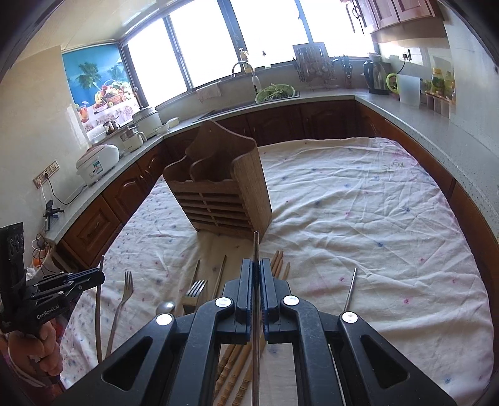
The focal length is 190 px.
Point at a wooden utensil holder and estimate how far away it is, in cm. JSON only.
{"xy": [217, 184], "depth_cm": 24.9}
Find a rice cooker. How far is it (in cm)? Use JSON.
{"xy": [99, 160], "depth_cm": 95.8}
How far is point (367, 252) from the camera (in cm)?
22.9
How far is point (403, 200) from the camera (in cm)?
27.0
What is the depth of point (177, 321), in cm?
6.9
